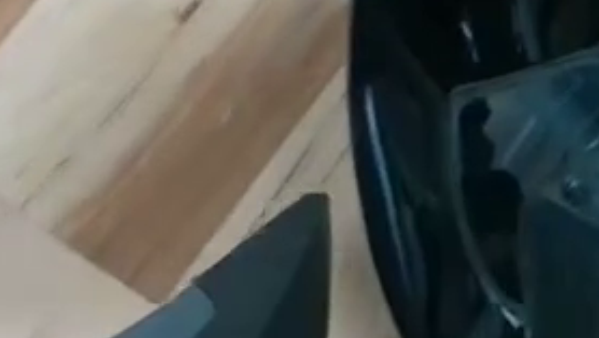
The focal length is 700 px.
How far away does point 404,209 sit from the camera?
9.8cm

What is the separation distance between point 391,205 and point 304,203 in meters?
0.014

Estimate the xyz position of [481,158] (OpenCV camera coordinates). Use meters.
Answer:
(0.032, -0.002, 0.119)

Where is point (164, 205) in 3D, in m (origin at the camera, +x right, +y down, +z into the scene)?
(-0.021, 0.006, 0.116)

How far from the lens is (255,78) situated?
116 mm

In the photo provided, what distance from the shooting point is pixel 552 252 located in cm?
9.0

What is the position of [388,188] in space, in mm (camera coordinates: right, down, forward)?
(12, 3, 95)

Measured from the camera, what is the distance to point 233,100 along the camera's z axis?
116 millimetres

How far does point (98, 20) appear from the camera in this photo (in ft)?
0.369

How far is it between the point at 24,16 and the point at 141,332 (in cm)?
6.5

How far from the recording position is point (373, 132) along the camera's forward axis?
0.094 m

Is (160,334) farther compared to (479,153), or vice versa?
(479,153)

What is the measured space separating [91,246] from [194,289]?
0.149 feet

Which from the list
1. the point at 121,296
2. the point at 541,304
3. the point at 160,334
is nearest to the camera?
the point at 160,334

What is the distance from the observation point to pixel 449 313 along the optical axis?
106mm

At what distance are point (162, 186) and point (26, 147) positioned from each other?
0.070ft

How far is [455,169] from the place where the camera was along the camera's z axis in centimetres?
11.8

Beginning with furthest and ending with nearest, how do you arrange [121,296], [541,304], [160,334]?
1. [121,296]
2. [541,304]
3. [160,334]

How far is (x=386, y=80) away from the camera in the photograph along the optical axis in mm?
97

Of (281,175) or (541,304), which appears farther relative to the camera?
(281,175)

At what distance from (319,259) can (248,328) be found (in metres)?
0.024
